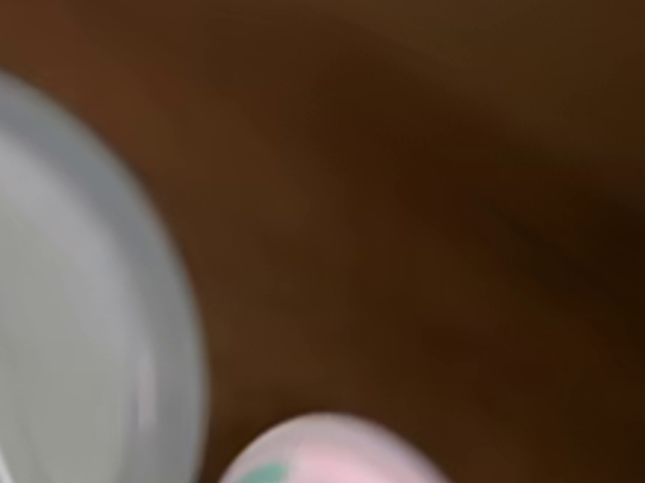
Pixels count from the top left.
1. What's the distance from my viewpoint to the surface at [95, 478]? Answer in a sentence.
In this image, the depth of the surface at [95, 478] is roughly 0.309m.
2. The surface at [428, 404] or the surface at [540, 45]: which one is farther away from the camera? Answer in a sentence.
Between the surface at [428, 404] and the surface at [540, 45], the object deeper in the scene is the surface at [540, 45].
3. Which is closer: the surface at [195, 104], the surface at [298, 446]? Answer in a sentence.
Comparing how far the surface at [195, 104] and the surface at [298, 446] are from the camera, the nearer is the surface at [298, 446].
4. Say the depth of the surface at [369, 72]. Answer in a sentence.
The surface at [369, 72] is at a depth of 0.635m.
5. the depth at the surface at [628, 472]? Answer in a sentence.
The range from the camera to the surface at [628, 472] is 0.646m.
